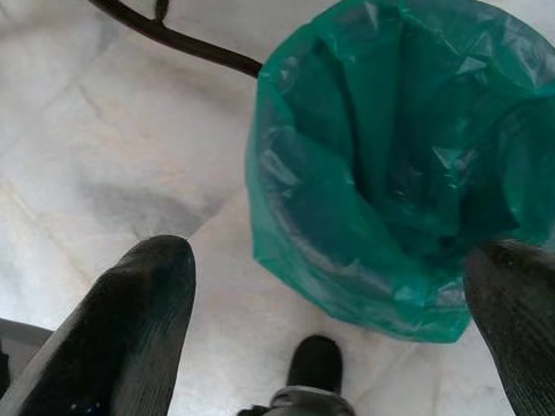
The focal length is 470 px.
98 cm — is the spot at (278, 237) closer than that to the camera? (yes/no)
Yes.
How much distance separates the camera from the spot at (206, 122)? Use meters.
0.706 m.
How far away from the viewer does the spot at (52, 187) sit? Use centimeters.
70.9 cm.
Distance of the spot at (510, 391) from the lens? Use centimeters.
8.7 cm.
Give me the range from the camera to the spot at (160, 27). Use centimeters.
58.0 cm.
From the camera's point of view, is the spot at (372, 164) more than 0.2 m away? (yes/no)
Yes.
